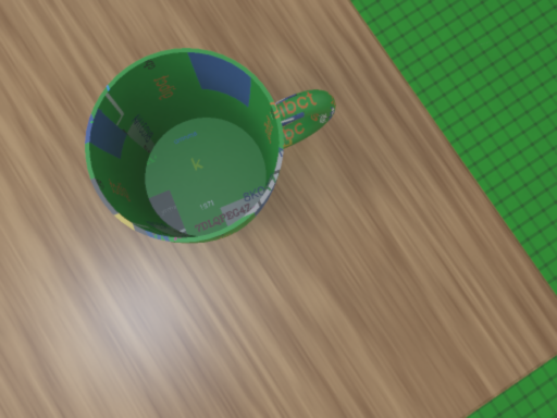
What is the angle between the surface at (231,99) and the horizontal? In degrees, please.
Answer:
about 84°
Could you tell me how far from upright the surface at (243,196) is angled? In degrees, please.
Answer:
about 90°
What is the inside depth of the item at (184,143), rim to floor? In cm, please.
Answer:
about 6.8 centimetres
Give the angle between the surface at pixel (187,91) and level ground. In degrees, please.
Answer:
about 84°
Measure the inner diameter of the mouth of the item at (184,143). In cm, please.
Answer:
about 7.3 centimetres
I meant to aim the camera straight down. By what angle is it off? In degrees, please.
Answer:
about 8°
